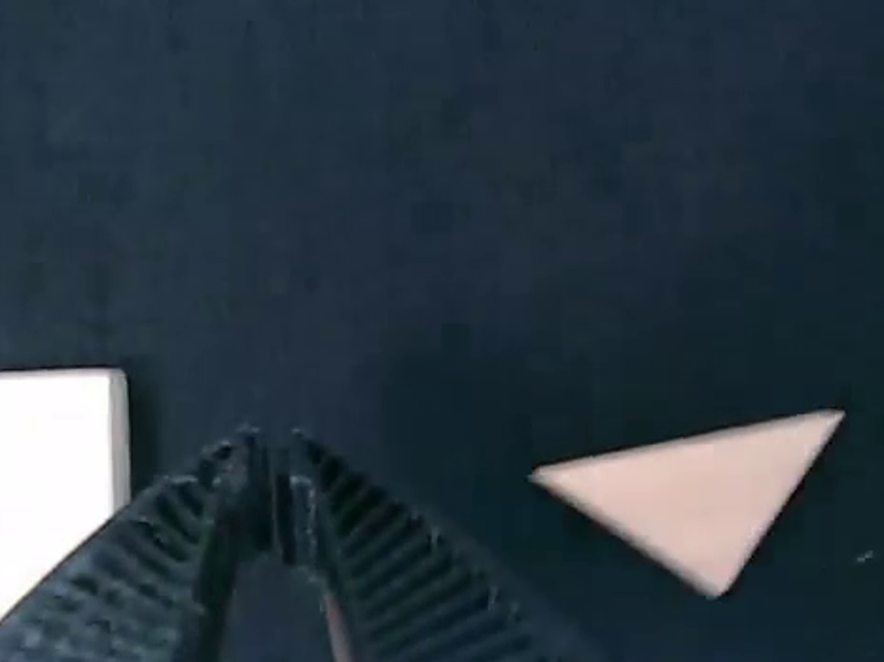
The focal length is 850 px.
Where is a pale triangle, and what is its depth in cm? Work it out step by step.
Location: (701, 498)
Edges: (685, 439), (717, 594)
Span in pixels = sqrt((717 - 685)**2 + (594 - 439)**2) = 158 px
Real span ~ 2.7 cm
Depth = focal length * real span / span in pixels = 850 * 2.7 / 158 = 14.5 cm
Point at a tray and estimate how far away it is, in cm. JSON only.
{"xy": [31, 449], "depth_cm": 15.4}
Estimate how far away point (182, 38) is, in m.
0.161
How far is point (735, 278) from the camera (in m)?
0.151
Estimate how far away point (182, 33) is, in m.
0.161
